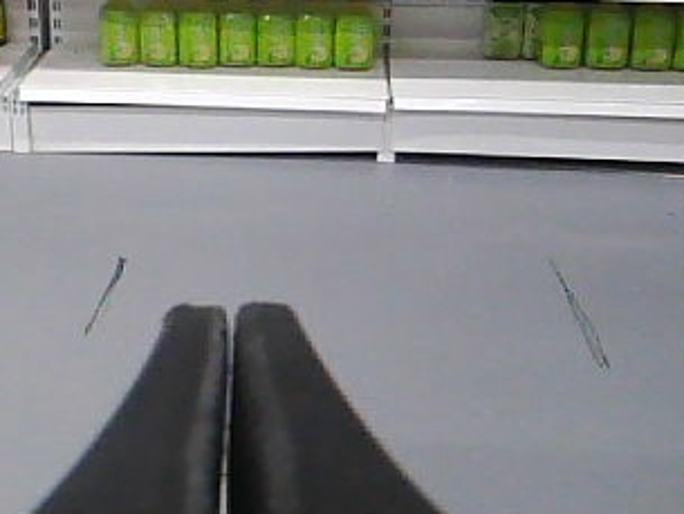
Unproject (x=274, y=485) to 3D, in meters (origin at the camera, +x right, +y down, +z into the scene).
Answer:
(-0.005, 0.017, 0.084)

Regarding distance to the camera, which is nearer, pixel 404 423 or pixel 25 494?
pixel 25 494

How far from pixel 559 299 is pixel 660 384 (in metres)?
0.280

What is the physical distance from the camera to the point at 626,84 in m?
2.708

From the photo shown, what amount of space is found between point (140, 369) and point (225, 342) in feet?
5.785

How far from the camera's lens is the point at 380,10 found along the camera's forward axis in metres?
2.758

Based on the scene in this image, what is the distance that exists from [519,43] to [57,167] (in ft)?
3.917

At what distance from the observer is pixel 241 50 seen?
270.5 cm

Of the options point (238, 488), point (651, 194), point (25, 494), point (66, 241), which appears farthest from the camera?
point (651, 194)

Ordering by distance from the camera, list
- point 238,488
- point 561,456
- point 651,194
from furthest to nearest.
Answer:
point 651,194 > point 561,456 > point 238,488

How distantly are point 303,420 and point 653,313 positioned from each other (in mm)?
2063

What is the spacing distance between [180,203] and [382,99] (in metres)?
0.537

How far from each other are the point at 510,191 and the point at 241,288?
0.741 meters

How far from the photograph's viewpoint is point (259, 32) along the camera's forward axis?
269.5cm

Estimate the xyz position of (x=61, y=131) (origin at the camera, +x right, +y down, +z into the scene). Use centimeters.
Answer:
(-67.1, -29.5, 260.0)

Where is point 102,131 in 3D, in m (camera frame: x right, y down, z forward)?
(-0.573, -0.295, 2.600)

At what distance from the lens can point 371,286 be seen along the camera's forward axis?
6.931 feet

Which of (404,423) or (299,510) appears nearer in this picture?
(299,510)

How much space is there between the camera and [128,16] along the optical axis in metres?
2.664

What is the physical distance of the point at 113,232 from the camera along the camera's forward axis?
7.424ft

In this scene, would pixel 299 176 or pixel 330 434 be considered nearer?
pixel 330 434

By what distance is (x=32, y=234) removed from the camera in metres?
2.237

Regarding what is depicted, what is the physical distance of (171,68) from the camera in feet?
8.961
